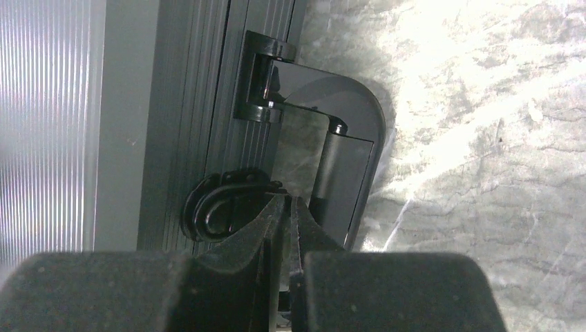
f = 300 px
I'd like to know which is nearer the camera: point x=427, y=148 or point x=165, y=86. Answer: point x=165, y=86
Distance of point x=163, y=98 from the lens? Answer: 10.2 cm
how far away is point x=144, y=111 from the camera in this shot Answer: 9.9 cm
